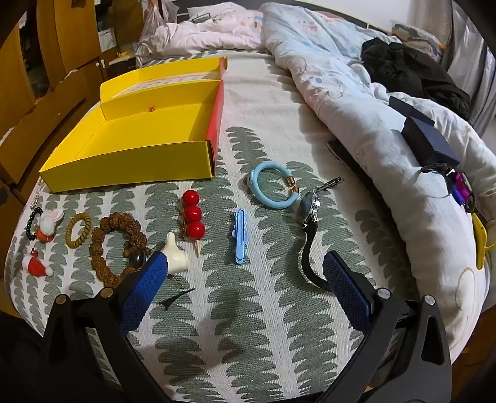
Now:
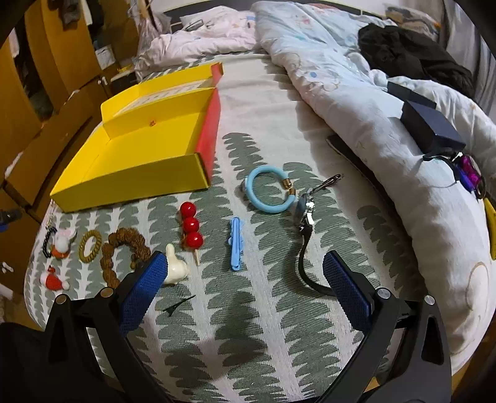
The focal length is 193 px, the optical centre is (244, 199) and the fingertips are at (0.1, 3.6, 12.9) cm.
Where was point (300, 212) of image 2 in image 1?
[304, 210]
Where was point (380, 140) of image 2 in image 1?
[382, 149]
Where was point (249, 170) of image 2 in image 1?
[254, 164]
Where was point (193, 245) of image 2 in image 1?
[195, 235]
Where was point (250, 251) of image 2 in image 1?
[253, 244]
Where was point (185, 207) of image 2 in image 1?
[188, 195]
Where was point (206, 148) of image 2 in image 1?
[214, 137]
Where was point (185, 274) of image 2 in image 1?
[186, 265]
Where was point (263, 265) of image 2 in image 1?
[267, 260]
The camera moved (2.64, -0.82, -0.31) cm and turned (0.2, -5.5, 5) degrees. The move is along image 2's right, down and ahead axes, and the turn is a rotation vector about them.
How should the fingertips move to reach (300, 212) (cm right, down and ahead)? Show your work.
Match in image 1: (304, 210)
Lens distortion: small
Corrected for the turn = (304, 210) rotated by (-0.2, 5.5, -5) degrees = (326, 205)
Parallax in x = 326 - 300 = 26 px
Pixels from centre = 326 - 244 = 82 px
Depth = (focal length × move right - pixels from centre × move ahead) / parallax = (193 × 2.64 - 82 × (-0.31)) / 26 = (509.52 - (-25.42)) / 26 = 534.94 / 26 = 20.6 cm
Right of the camera ≈ 6.2 cm
Down from the camera ≈ 1.5 cm
Offset = (right, down, depth) - fingertips = (6.2, 1.5, 20.6) - (0.1, 3.6, 12.9) = (6.1, -2.1, 7.7) cm
Between the fingers? no
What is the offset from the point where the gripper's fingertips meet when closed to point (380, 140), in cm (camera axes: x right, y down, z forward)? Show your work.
Match in image 1: (382, 149)
Lens distortion: too large to triangulate
Estimated depth ≈ 18.6 cm
Right of the camera ≈ 16.7 cm
Down from the camera ≈ -7.2 cm
Offset = (right, down, depth) - fingertips = (16.7, -7.2, 18.6) - (0.1, 3.6, 12.9) = (16.6, -10.8, 5.7) cm
Between the fingers? no
